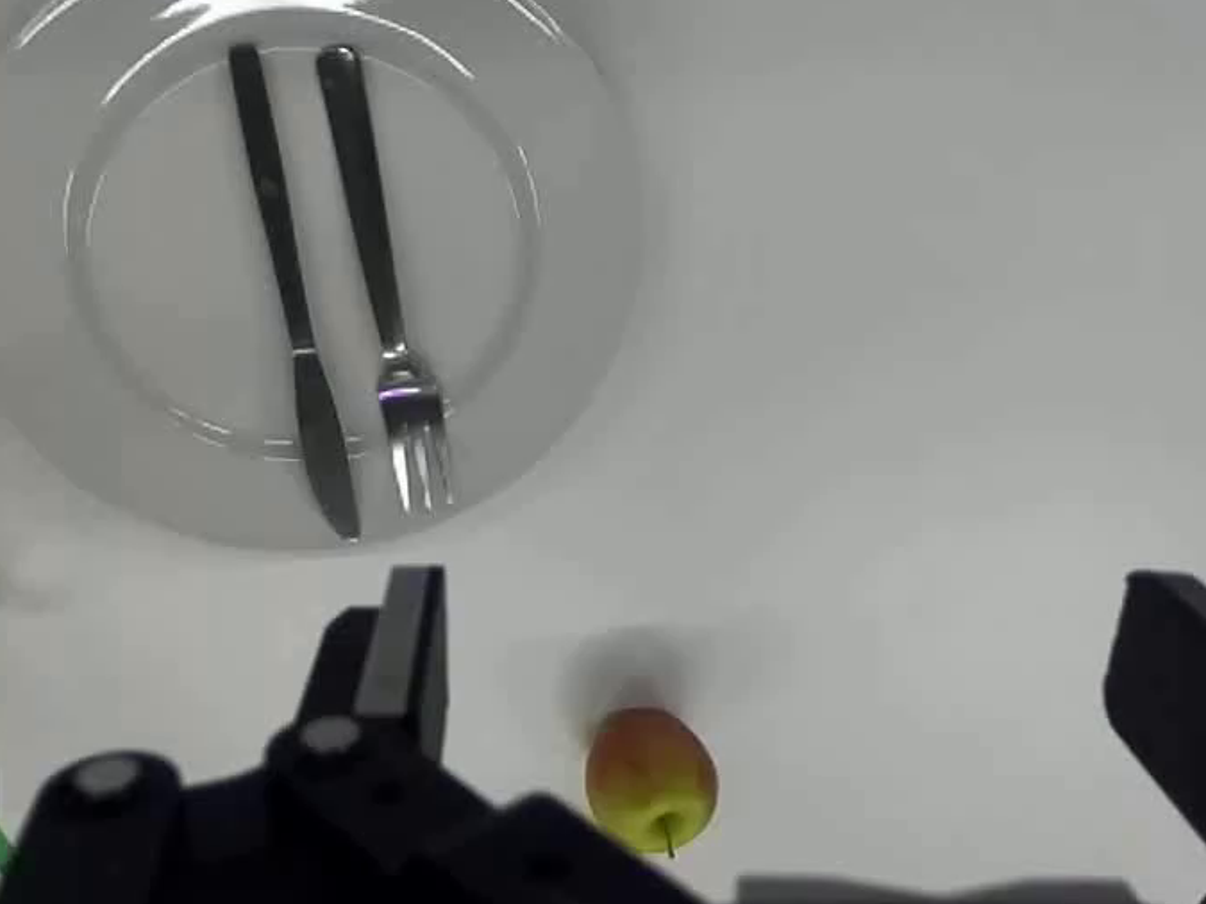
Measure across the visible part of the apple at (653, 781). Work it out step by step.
Real size: about 6.5 cm
Edges: (586, 781), (717, 781)
Size in the image = 717 - 586 = 131 px
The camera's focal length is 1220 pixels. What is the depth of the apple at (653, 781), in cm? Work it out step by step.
Depth = focal length * real size / size in the image = 1220 * 6.5 / 131 = 60.5 cm
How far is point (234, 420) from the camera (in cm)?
49.8
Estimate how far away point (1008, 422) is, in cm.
60.2
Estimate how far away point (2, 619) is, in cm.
54.1
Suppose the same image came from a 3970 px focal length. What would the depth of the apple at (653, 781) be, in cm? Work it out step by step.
Depth = focal length * real size / size in the image = 3970 * 6.5 / 131 = 197.0 cm
